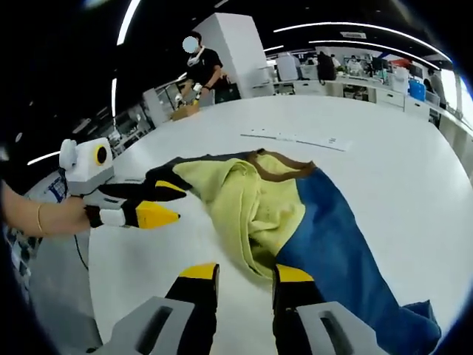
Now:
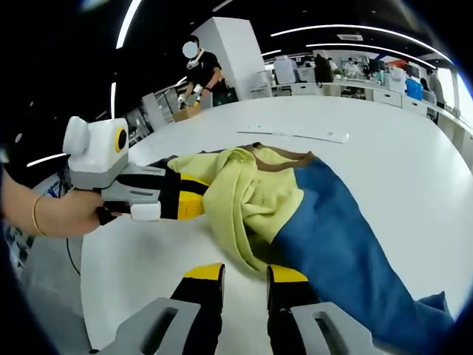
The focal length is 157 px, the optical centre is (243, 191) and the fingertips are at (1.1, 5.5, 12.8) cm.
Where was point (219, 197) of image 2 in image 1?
[225, 211]
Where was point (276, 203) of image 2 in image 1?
[279, 218]
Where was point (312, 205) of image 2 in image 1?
[313, 218]
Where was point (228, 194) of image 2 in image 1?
[235, 210]
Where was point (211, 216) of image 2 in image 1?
[218, 227]
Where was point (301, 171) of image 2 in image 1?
[303, 182]
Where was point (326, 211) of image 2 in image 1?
[325, 224]
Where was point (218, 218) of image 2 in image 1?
[225, 230]
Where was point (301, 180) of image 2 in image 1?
[303, 191]
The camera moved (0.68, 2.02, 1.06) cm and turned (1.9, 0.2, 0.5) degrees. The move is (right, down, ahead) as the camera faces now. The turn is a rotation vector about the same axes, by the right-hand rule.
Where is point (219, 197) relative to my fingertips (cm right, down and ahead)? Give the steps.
Same point in image 1: (225, 211)
Lens distortion: small
Corrected for the turn = (225, 211) rotated by (-1.9, -0.2, -0.5) degrees = (225, 216)
Disparity in y = 216 - 197 = 19 px
Pixels from centre = 216 - 191 = 25 px
Depth = (focal length × move down - pixels from centre × move ahead) / disparity = (157 × 2.02 - 25 × 1.06) / 19 = (317.14 - 26.5) / 19 = 290.64 / 19 = 15.3 cm
Right of the camera = (x - centre x) × depth / focal length = (219 - 243) × 15.3 / 157 = -2.3 cm
Down from the camera = (y - centre y) × depth / focal length = (197 - 191) × 15.3 / 157 = 0.6 cm
Offset = (right, down, depth) - fingertips = (-2.3, 0.6, 15.3) - (1.1, 5.5, 12.8) = (-3.4, -4.9, 2.5) cm
Would closing now pinch that exact spot? no
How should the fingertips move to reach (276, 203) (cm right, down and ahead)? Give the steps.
Same point in image 1: (279, 218)
Lens distortion: small
Corrected for the turn = (279, 218) rotated by (-1.9, -0.2, -0.5) degrees = (279, 223)
Disparity in y = 223 - 203 = 20 px
Pixels from centre = 223 - 191 = 32 px
Depth = (focal length × move down - pixels from centre × move ahead) / disparity = (157 × 2.02 - 32 × 1.06) / 20 = (317.14 - 33.92) / 20 = 283.22 / 20 = 14.2 cm
Right of the camera = (x - centre x) × depth / focal length = (276 - 243) × 14.2 / 157 = 3.0 cm
Down from the camera = (y - centre y) × depth / focal length = (203 - 191) × 14.2 / 157 = 1.1 cm
Offset = (right, down, depth) - fingertips = (3.0, 1.1, 14.2) - (1.1, 5.5, 12.8) = (1.9, -4.4, 1.4) cm
Would closing now pinch that exact spot? no
